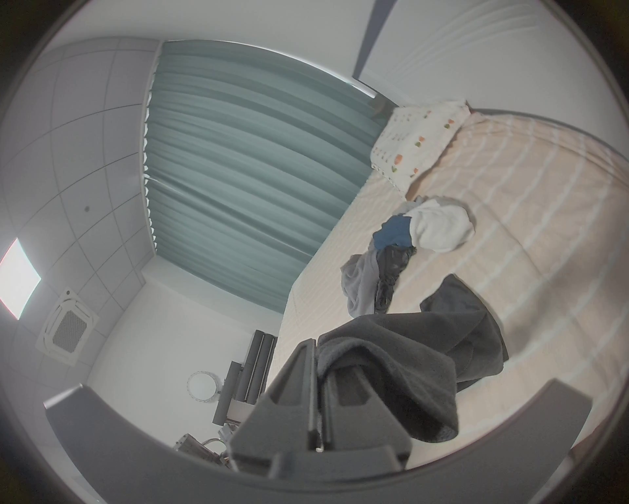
From where this photo was taken, how far away is the spot at pixel 376,189, in feet? Round it.
Roughly 3 ft from the viewpoint.
From where this photo was taken, how far away is the spot at pixel 221,142, in feet? Round it.
Roughly 4 ft from the viewpoint.
From where this photo was taken, how far away is the spot at pixel 285,345, in feet? Round it.
Roughly 4 ft from the viewpoint.
